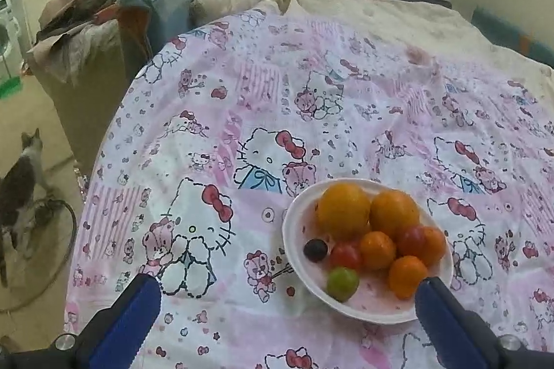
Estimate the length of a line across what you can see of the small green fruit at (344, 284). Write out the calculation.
Physical size ≈ 3.0 cm
Edge pixels: (327, 277), (356, 290)
Apparent size = √((356 − 327)² + (290 − 277)²) = 32 px
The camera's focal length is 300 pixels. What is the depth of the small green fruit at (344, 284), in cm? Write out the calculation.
Depth = focal length × physical size / apparent size = 300 × 3.0 / 32 = 28.1 cm
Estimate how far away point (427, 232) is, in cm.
31.0
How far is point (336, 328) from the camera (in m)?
0.260
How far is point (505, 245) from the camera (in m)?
0.338
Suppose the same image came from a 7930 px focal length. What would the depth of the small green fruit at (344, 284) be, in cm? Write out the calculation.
Depth = focal length × physical size / apparent size = 7930 × 3.0 / 32 = 743.4 cm
